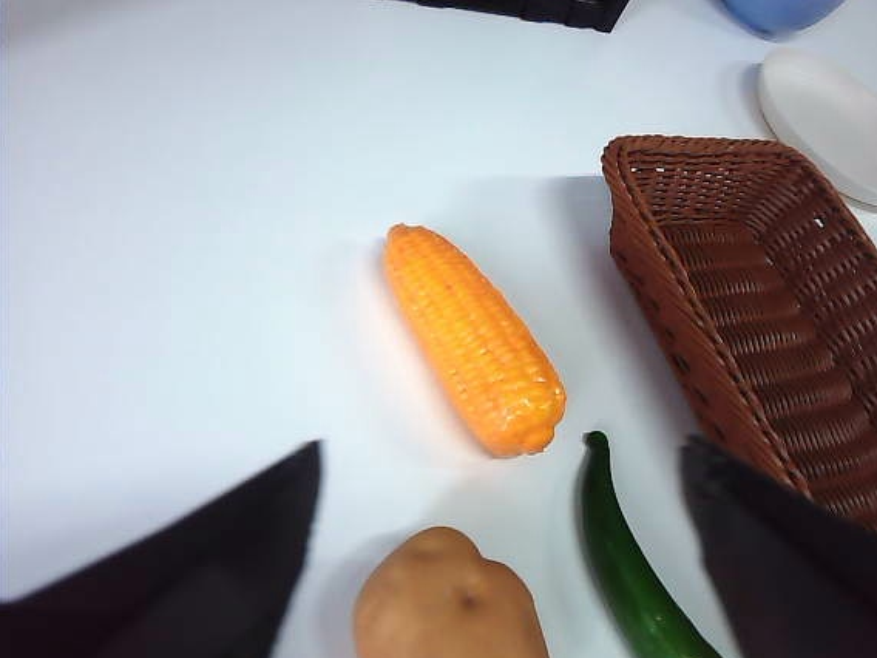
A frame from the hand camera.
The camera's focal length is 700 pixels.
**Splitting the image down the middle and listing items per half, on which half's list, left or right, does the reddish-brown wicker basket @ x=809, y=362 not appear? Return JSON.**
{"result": "left"}

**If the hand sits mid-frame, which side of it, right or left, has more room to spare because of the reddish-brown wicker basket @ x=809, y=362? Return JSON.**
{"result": "left"}

